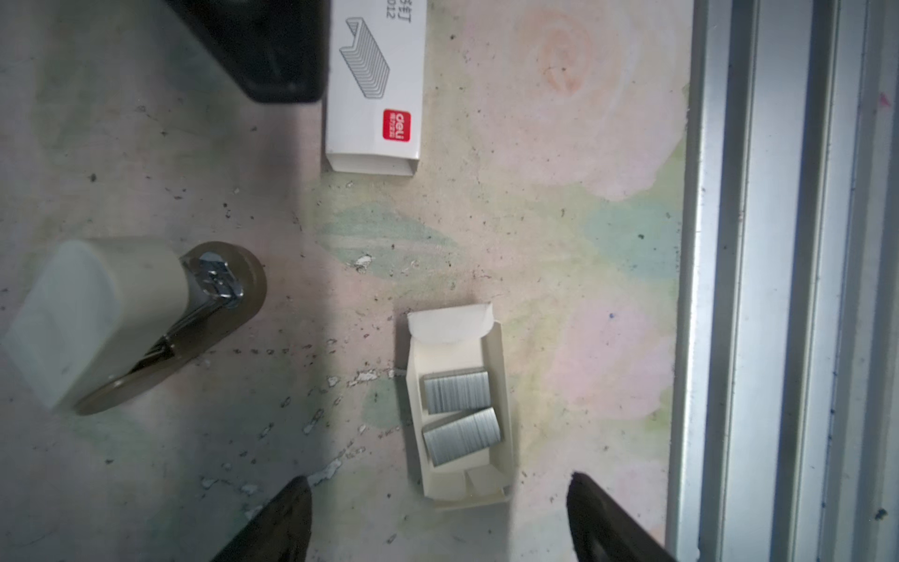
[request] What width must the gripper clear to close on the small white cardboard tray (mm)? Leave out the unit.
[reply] 36
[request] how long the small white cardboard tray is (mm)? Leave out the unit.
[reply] 65
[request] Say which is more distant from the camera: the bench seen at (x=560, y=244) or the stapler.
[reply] bench
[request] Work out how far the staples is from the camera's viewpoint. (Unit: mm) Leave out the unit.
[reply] 115
